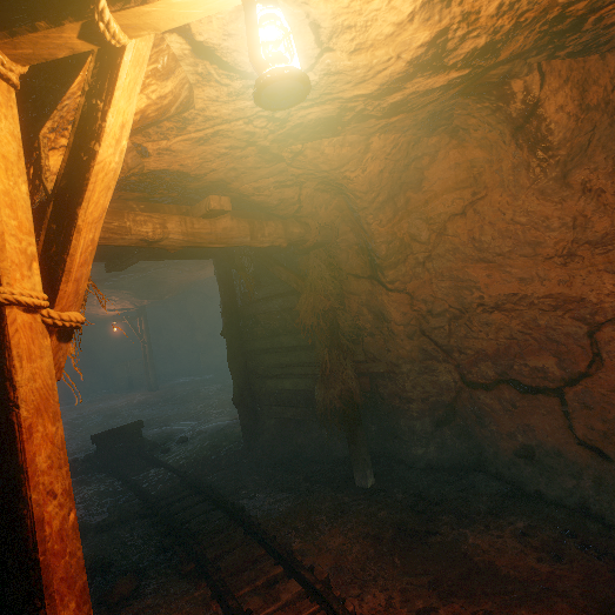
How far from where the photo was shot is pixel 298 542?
4.55 m

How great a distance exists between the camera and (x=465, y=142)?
14.9 ft

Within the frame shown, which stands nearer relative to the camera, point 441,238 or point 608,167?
point 608,167

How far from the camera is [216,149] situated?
377cm

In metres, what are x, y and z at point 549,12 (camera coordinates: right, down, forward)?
(1.80, -2.20, 2.80)

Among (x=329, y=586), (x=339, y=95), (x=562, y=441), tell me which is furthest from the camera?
(x=562, y=441)

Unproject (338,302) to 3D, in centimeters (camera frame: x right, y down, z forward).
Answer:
(46, -9, 589)

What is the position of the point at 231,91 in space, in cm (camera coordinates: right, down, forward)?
(-61, -171, 286)

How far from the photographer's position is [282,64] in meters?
1.42

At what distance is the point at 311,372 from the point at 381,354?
4.42ft

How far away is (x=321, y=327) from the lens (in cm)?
576

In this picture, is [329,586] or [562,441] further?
[562,441]

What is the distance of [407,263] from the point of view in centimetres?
534

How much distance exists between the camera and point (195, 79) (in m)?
2.65

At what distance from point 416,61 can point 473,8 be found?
47 cm

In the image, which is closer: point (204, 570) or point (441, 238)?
point (204, 570)

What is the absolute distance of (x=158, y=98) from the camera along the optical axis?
8.24 ft

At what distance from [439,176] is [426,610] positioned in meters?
4.58

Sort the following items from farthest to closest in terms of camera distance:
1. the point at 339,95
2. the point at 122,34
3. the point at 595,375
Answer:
the point at 595,375, the point at 339,95, the point at 122,34

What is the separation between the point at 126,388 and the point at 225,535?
20693 mm

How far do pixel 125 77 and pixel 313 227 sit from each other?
12.5ft

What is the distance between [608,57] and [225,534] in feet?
21.9

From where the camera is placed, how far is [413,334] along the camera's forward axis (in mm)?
5572
